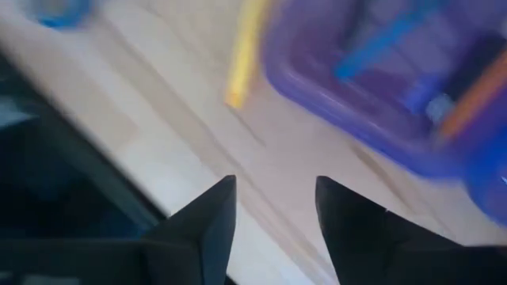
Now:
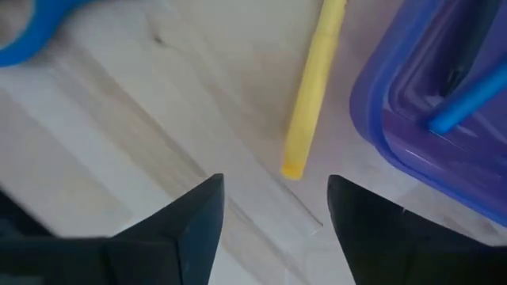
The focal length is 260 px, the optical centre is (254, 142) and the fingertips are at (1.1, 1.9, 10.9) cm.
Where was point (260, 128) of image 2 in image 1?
[219, 75]
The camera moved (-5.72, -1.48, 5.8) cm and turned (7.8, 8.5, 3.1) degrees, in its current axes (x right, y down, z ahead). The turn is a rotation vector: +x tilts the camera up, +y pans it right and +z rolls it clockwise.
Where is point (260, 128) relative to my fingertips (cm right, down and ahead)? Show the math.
Match in image 1: (219, 75)
Lens distortion: small
With the camera's turn undone = (219, 75) rotated by (-7.8, -8.5, -3.1) degrees = (177, 113)
Parallax in x = 177 - 260 = -83 px
Pixels from centre = 177 - 254 = -77 px
Depth = (focal length * move right - pixels from centre * move ahead) / parallax = (260 * (-5.72) - (-77) * 5.8) / (-83) = (-1487.2 - (-446.6)) / (-83) = -1040.6 / (-83) = 12.5 cm
Right of the camera = (x - centre x) * depth / focal length = (260 - 254) * 12.5 / 260 = 0.3 cm
Down from the camera = (y - centre y) * depth / focal length = (128 - 142) * 12.5 / 260 = -0.7 cm
From the fingertips = (right, down, depth) - fingertips = (0.3, -0.7, 12.5) - (1.1, 1.9, 10.9) = (-0.8, -2.6, 1.6) cm
Is that point where the fingertips would close? no
